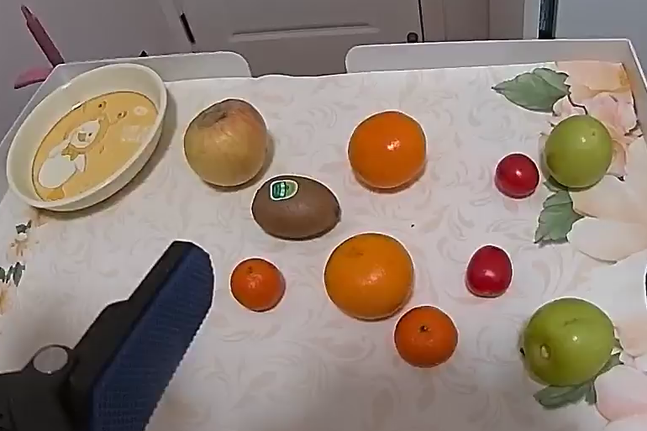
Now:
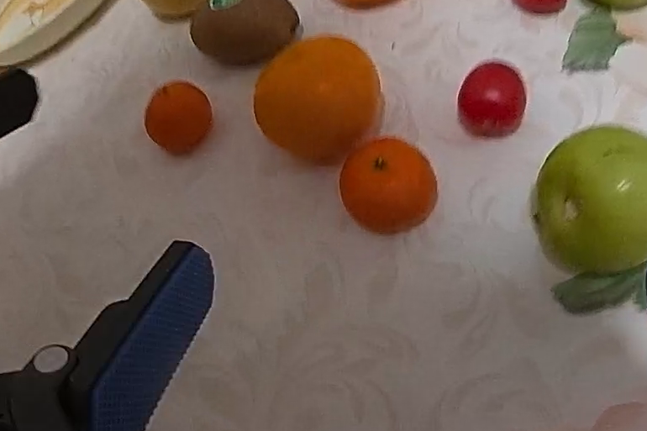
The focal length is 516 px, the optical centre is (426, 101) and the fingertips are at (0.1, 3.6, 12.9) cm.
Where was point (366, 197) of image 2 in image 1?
[414, 348]
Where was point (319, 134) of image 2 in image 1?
[375, 305]
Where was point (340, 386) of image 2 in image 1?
out of view
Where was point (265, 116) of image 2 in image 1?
[333, 292]
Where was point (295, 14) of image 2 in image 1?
[335, 200]
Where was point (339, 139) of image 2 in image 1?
[389, 307]
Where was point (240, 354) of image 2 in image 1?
out of view
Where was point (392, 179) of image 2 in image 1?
[431, 337]
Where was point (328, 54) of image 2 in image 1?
[378, 250]
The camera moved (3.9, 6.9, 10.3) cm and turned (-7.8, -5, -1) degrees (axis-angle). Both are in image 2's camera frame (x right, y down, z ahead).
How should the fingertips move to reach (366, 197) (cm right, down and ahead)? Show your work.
Match in image 1: (414, 348)
Lens distortion: noticeable, but triangulation still works here
With the camera's turn undone = (414, 348) rotated by (7.8, 5, 1) degrees = (455, 267)
Shift in x = 455 - 366 = 89 px
Pixels from centre = 455 - 426 = 29 px
Depth = (focal length × move right - pixels from centre × move ahead) / shift = (516 × 3.9 - 29 × 10.3) / 89 = (2012.4 - 298.7) / 89 = 1713.7 / 89 = 19.3 cm
Right of the camera = (x - centre x) × depth / focal length = (366 - 426) × 19.3 / 516 = -2.2 cm
Down from the camera = (y - centre y) × depth / focal length = (197 - 101) × 19.3 / 516 = 3.6 cm
Offset = (right, down, depth) - fingertips = (-2.2, 3.6, 19.3) - (0.1, 3.6, 12.9) = (-2.3, 0.0, 6.4) cm
If I closed now, would that point be between the fingertips? no
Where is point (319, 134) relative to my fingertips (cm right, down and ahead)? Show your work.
Match in image 1: (375, 305)
Lens distortion: small
With the camera's turn undone = (375, 305) rotated by (7.8, 5, 1) degrees = (419, 226)
Shift in x = 419 - 319 = 100 px
Pixels from centre = 419 - 426 = -7 px
Depth = (focal length × move right - pixels from centre × move ahead) / shift = (516 × 3.9 - (-7) × 10.3) / 100 = (2012.4 - (-72.1)) / 100 = 2084.5 / 100 = 20.8 cm
Right of the camera = (x - centre x) × depth / focal length = (319 - 426) × 20.8 / 516 = -4.3 cm
Down from the camera = (y - centre y) × depth / focal length = (134 - 101) × 20.8 / 516 = 1.3 cm
Offset = (right, down, depth) - fingertips = (-4.3, 1.3, 20.8) - (0.1, 3.6, 12.9) = (-4.4, -2.3, 7.9) cm
If I closed now, would that point be between the fingertips? no
